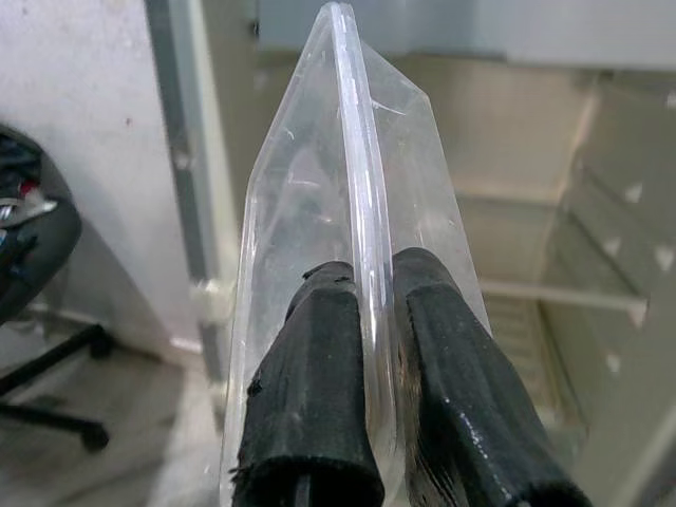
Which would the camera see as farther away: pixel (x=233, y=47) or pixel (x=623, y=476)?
That's pixel (x=623, y=476).
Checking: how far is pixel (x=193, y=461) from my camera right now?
Pixel (x=193, y=461) sits about 92.5 cm away.
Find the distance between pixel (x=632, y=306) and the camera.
Somewhere near 43.5 cm.
